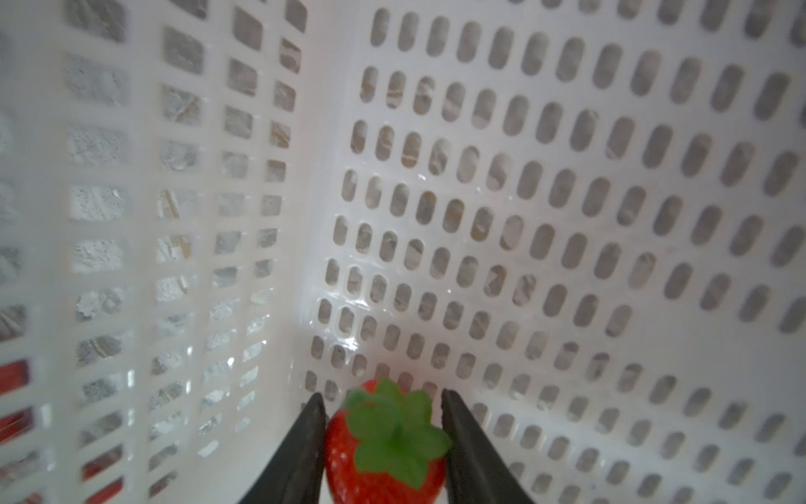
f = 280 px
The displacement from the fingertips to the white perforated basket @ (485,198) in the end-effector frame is 32 mm to the right, 60 mm up and 30 mm forward.
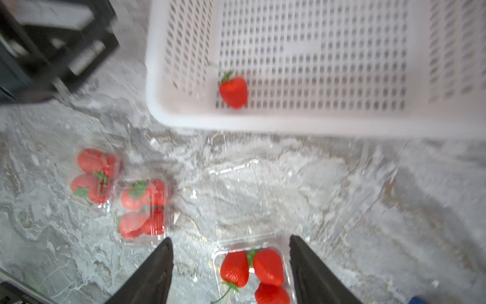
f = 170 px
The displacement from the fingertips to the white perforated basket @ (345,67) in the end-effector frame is 157 mm to the right, 78 mm up and 204 mm forward.
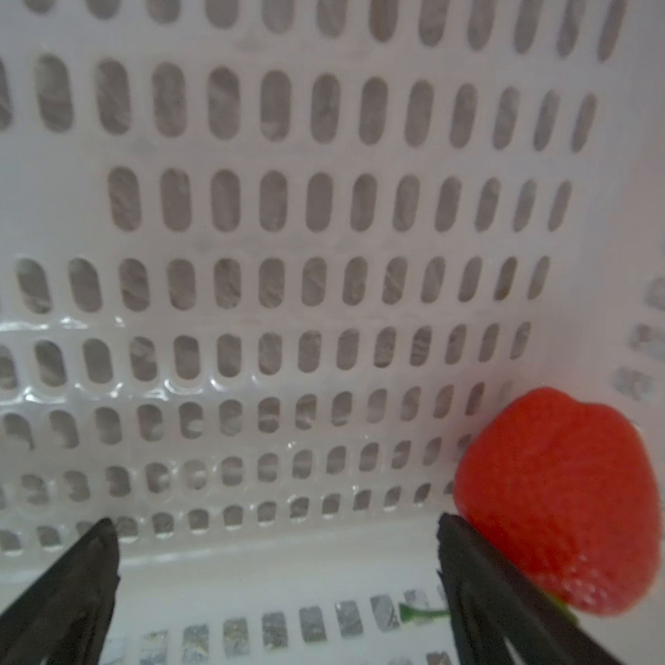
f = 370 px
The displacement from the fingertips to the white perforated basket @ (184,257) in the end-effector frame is 22 mm to the left, 64 mm up and 17 mm forward.
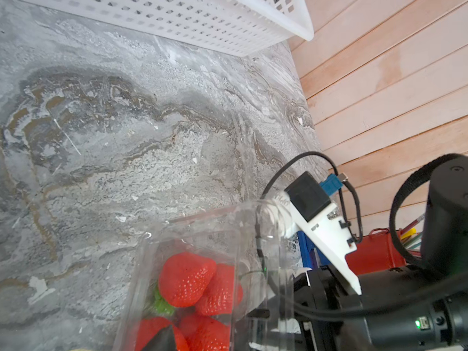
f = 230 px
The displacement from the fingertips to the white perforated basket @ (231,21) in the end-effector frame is 26 mm to the left, 136 mm up and 238 mm forward.
